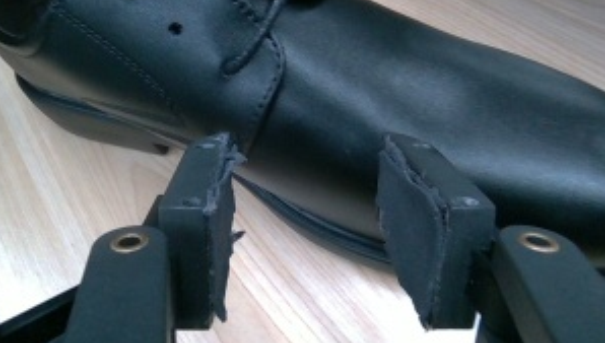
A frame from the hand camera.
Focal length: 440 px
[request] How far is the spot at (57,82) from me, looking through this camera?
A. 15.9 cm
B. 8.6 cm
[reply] A. 15.9 cm
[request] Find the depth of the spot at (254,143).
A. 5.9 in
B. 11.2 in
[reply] A. 5.9 in
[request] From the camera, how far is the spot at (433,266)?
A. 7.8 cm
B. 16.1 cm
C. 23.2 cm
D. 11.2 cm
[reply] A. 7.8 cm
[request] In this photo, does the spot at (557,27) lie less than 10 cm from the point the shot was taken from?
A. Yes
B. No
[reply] B. No
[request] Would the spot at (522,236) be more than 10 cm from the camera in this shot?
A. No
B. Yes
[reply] A. No
